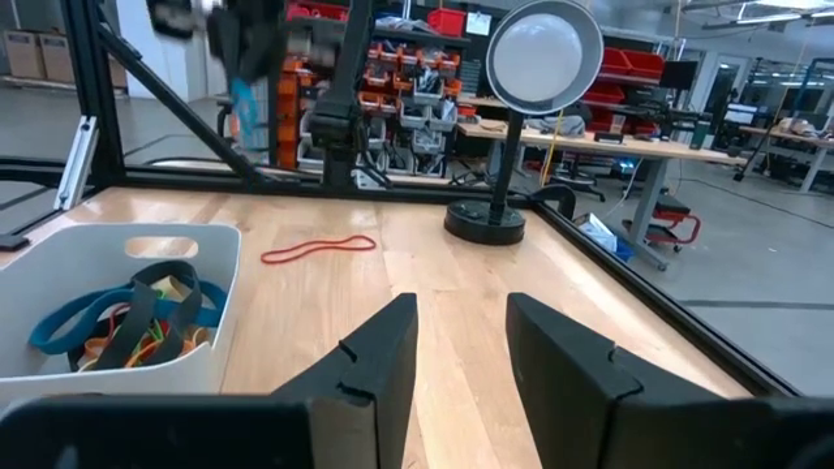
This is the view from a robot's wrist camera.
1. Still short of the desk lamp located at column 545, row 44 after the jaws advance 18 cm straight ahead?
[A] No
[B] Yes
B
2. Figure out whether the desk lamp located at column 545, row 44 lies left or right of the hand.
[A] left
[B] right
B
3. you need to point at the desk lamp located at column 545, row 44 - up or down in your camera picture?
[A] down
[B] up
B
